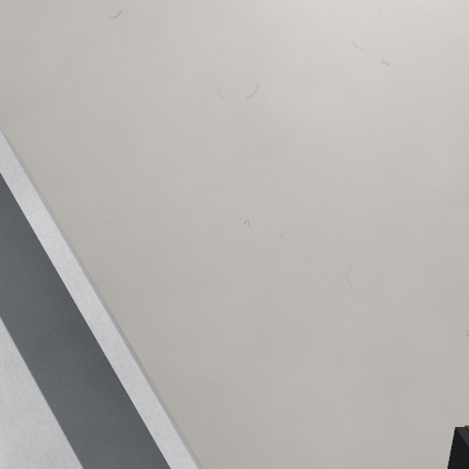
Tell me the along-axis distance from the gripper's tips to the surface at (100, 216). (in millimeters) 104 millimeters
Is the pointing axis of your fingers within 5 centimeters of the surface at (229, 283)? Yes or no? Yes
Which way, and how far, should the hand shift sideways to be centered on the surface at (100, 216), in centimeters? 1.6 centimeters to the left
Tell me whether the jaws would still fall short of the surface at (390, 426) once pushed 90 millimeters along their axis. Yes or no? No
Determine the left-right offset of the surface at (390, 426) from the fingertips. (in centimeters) 6.6 centimeters to the right
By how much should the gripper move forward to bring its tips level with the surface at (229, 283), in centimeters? 9.2 centimeters
